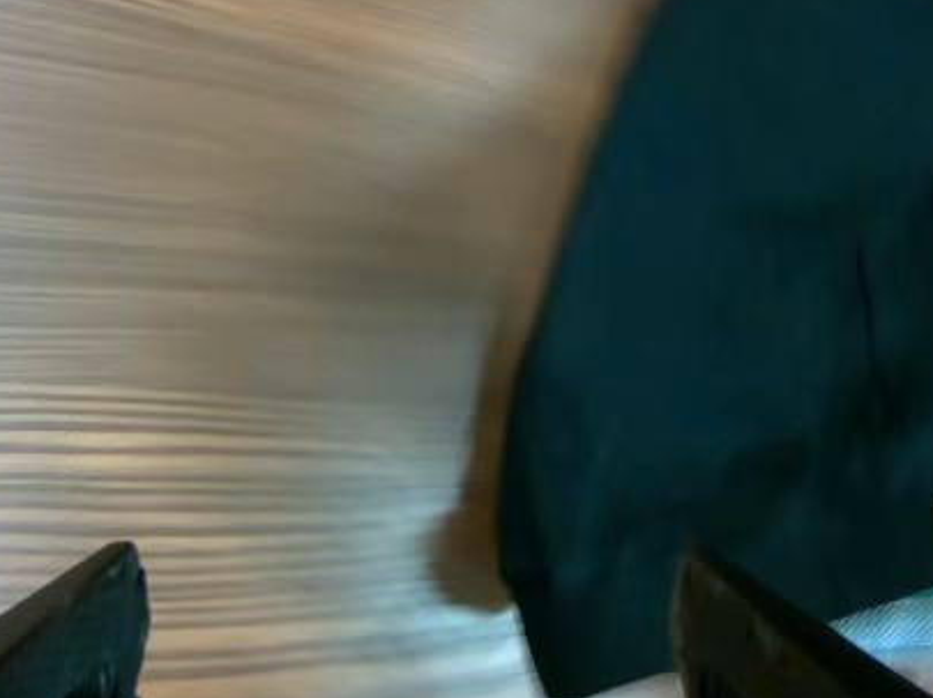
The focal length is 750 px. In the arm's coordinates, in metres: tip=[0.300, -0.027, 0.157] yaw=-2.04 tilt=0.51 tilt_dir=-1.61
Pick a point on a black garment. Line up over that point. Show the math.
Black garment: pixel (842, 349)
Going straight down, the gripper lands at: (173, 298)
Error right in the image ~ 0.282 m
Error up in the image ~ -0.040 m
Image right, in the arm's axes = (cos(yaw), sin(yaw)) = (cos(-2.04), sin(-2.04)) = (-0.452, -0.892)
Image up, in the arm's axes = (-sin(yaw), cos(yaw)) = (0.892, -0.452)
Move = error right * image right + error up * image up = 0.282 * (-0.452, -0.892) + (-0.040) * (0.892, -0.452) = (-0.163, -0.233) m
New position = tip + move = (0.300, -0.027) + (-0.163, -0.233) = (0.137, -0.260) m
Length of the move = sqrt((-0.163)**2 + (-0.233)**2) = 0.284 m
Lined up to begin with (within 0.02 m)? 0.284 >= 0.02, so no
